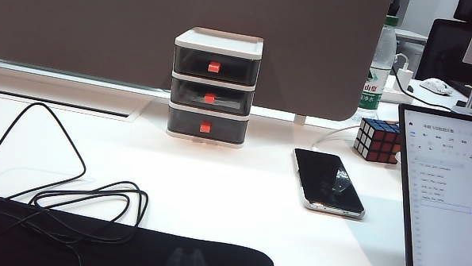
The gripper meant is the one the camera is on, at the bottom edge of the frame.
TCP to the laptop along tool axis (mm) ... 259
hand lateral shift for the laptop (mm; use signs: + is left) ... -226
